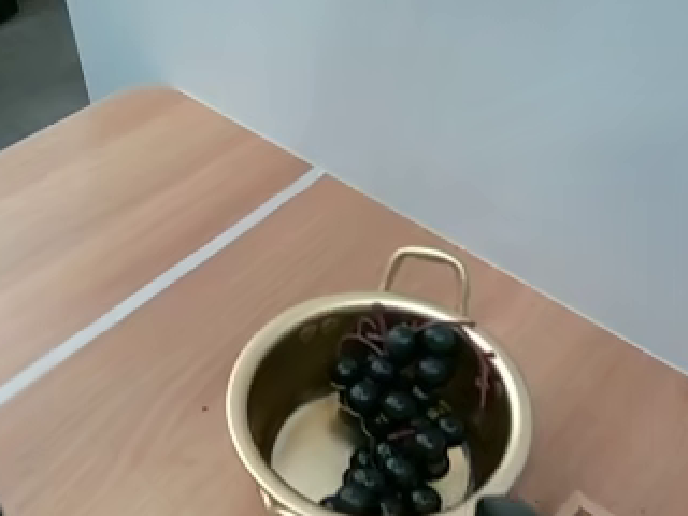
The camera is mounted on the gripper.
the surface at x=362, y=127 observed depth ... 0.655 m
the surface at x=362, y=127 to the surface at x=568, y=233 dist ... 0.182 m
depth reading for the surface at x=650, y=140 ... 0.492 m
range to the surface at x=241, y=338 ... 0.575 m
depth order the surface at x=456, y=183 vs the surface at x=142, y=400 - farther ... The surface at x=456, y=183
